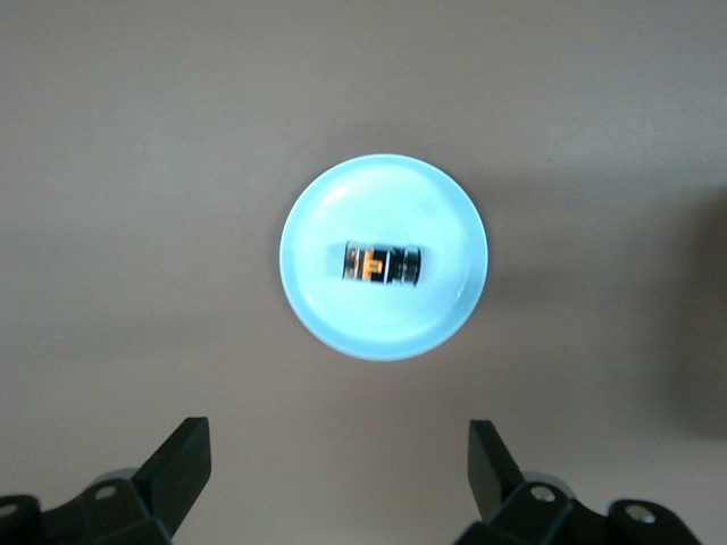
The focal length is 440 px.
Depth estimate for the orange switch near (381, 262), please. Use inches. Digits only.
14.8
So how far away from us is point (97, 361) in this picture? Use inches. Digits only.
17.3
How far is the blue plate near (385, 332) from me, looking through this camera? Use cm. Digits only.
41.9
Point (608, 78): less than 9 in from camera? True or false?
False
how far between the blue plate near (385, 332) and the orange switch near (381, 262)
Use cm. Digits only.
7.8
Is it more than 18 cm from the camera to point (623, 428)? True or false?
True
